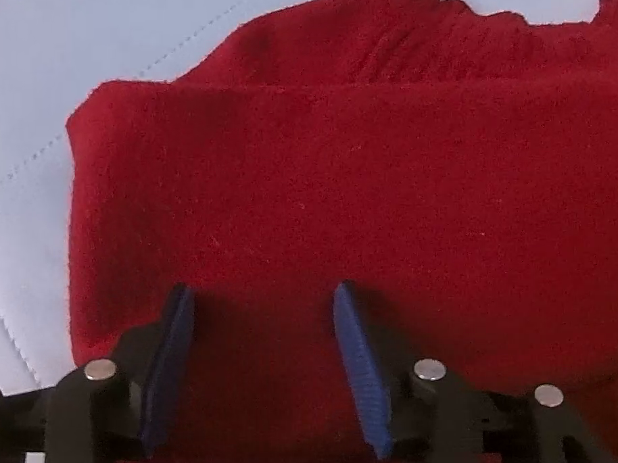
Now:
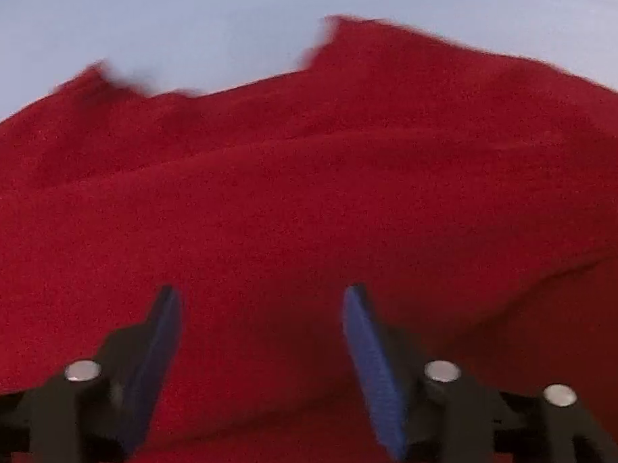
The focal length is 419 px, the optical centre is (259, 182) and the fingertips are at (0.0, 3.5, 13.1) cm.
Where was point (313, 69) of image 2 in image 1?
[610, 23]
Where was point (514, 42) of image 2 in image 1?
out of view
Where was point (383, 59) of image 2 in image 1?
out of view
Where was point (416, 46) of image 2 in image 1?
out of view
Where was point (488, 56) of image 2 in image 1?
out of view
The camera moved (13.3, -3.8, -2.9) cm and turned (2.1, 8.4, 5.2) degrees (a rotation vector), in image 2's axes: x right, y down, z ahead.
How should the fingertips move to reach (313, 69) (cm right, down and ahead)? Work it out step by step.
Same point in image 1: (610, 23)
Lens distortion: too large to triangulate
Depth ≈ 22.2 cm
Right of the camera ≈ 3.0 cm
Down from the camera ≈ -6.2 cm
From the fingertips = (right, down, depth) − fingertips = (3.0, -6.2, 22.2) − (0.0, 3.5, 13.1) = (3.0, -9.7, 9.1) cm
Is that point where the fingertips would close? no
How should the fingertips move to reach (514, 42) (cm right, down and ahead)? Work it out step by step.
Same point in image 1: out of view, so can't triangulate
Depth ≈ 23.9 cm
Right of the camera ≈ 17.7 cm
Down from the camera ≈ -9.7 cm
From the fingertips = (right, down, depth) − fingertips = (17.7, -9.7, 23.9) − (0.0, 3.5, 13.1) = (17.7, -13.2, 10.8) cm
Is that point where the fingertips would close? no
